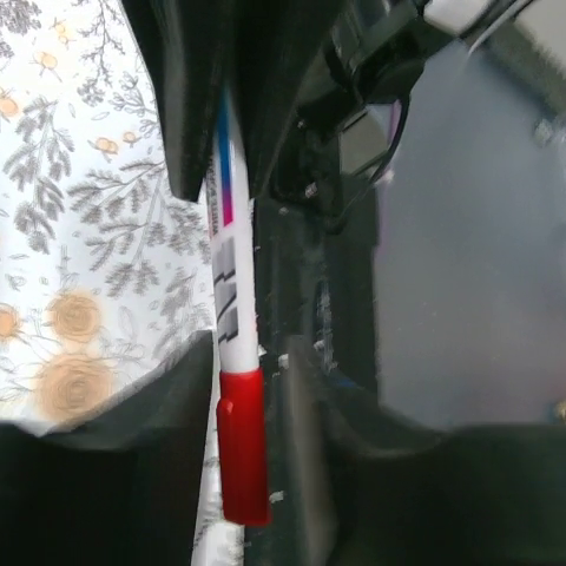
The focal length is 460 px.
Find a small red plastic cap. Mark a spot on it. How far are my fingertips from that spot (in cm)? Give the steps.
Where the fingertips would meet: pixel (250, 343), depth: about 14.9 cm
Small red plastic cap: pixel (242, 433), depth: about 11.1 cm
Forward = object depth - fingertip depth = 11.1 - 14.9 = -3.8 cm
Right of the fingertips: about -0.2 cm
Down from the fingertips: about 1.7 cm
Distance = sqrt(forward^2 + right^2 + down^2) = sqrt((-3.8)^2 + (-0.2)^2 + 1.7^2) = 4.2 cm
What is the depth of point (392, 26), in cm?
28.5
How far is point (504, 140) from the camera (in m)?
0.596
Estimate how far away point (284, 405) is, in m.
0.327
